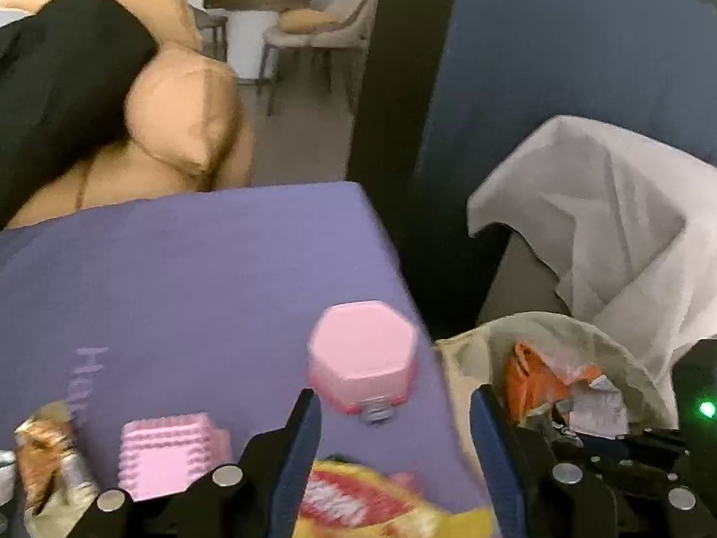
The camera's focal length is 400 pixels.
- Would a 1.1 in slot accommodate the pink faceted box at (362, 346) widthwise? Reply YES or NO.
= NO
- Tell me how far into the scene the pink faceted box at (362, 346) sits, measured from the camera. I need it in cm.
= 23.1
